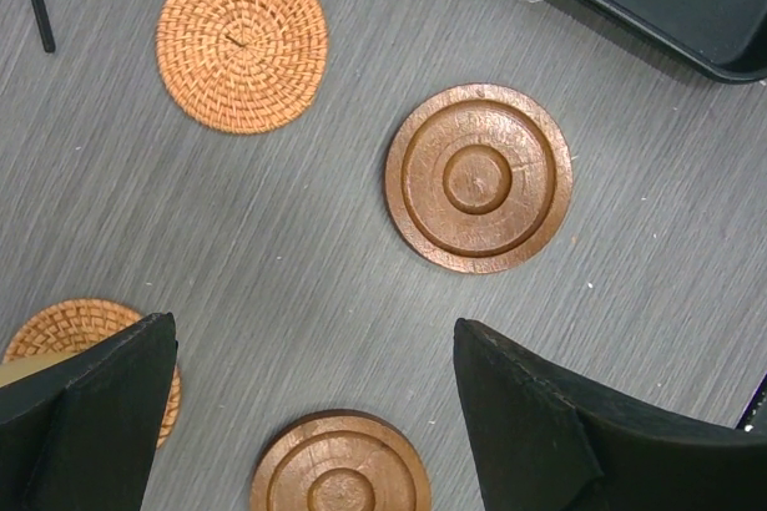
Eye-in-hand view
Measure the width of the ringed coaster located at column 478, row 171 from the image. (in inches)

4.3 in

